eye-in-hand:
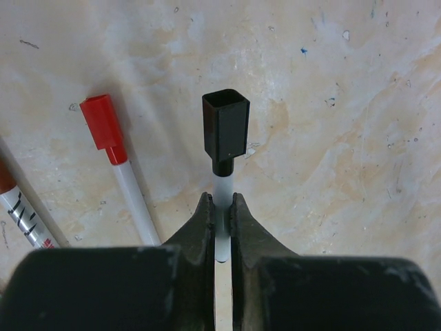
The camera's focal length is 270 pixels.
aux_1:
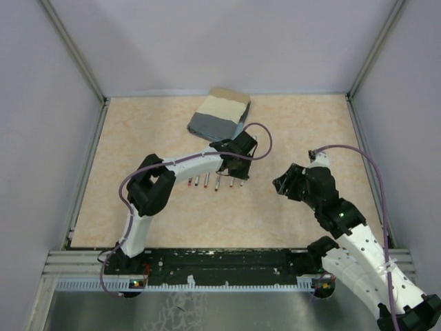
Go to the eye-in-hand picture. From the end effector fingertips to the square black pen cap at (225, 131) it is 6.7 cm.
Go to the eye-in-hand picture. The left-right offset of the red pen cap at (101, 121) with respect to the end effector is 5.8 cm left.
